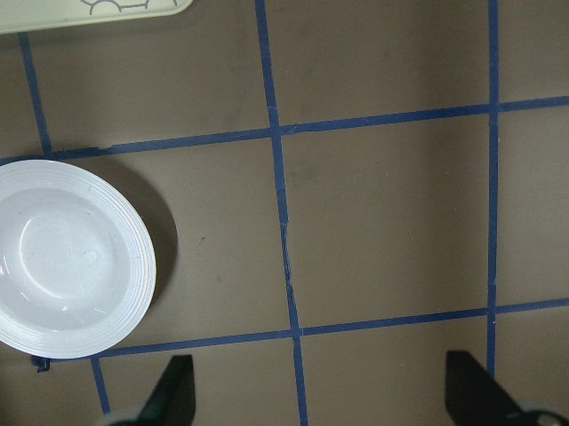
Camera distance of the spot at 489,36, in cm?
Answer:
That's 42.8 cm.
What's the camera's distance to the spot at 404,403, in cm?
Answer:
The camera is 52.0 cm from the spot at 404,403.
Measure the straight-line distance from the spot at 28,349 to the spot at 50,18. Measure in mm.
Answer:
354 mm or so.
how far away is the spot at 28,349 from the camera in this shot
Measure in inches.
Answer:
17.9 in.
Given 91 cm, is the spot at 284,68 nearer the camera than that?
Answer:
Yep
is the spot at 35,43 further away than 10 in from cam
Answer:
Yep
